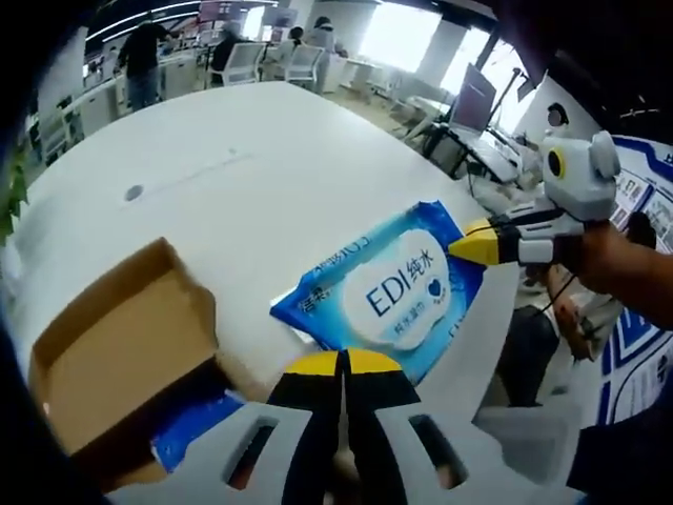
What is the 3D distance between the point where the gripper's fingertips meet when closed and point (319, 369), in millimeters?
37

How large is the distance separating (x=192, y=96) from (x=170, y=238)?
71.9cm

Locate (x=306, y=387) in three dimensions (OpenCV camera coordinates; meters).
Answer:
(-0.015, 0.054, 0.075)

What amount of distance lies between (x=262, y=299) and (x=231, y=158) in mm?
290

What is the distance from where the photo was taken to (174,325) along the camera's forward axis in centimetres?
12.9

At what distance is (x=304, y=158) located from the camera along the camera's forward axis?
1.350ft

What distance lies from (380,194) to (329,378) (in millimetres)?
370

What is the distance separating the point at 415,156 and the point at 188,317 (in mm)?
649

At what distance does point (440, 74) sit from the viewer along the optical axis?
301.4 centimetres

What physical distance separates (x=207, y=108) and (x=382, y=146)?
21.42 inches

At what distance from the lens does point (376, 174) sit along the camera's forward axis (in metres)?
0.450

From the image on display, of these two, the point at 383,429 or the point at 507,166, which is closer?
the point at 383,429

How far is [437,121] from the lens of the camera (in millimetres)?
651

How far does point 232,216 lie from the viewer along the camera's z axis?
28.3 cm

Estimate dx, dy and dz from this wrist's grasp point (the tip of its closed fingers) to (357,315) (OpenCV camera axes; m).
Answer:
(0.010, -0.012, 0.004)

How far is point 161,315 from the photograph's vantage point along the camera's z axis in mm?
138

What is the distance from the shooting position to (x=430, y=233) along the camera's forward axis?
187 mm

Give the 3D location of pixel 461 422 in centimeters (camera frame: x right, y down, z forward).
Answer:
(15.0, 22.2, 19.2)

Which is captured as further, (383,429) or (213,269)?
(213,269)

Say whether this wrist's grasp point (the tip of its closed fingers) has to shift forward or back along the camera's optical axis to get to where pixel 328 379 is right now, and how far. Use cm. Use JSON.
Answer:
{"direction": "back", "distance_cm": 4.2}

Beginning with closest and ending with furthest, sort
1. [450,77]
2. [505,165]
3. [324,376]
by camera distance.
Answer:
[324,376] < [505,165] < [450,77]

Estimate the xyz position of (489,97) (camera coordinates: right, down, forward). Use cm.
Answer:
(56.9, -60.3, 57.5)

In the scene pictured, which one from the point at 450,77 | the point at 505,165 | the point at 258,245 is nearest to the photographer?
the point at 258,245

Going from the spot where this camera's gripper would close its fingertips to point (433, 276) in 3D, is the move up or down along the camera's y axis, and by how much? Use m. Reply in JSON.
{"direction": "up", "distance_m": 0.030}

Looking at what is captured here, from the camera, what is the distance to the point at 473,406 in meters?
0.208

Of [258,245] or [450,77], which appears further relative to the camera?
[450,77]

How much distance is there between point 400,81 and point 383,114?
0.977 meters
